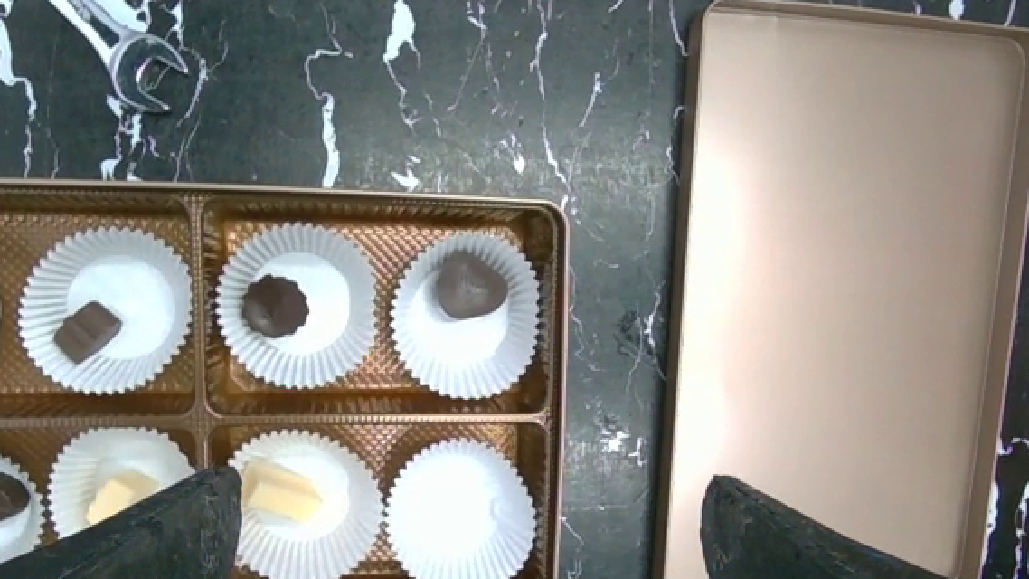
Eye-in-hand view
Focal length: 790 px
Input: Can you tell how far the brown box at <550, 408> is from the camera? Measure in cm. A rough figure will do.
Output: about 36cm
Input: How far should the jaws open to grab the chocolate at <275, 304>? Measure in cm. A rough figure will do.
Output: about 3cm
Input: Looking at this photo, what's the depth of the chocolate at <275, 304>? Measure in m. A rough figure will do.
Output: about 0.36m
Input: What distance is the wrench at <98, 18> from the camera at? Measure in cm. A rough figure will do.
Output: about 35cm
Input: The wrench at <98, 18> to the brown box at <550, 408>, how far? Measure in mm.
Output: about 270mm
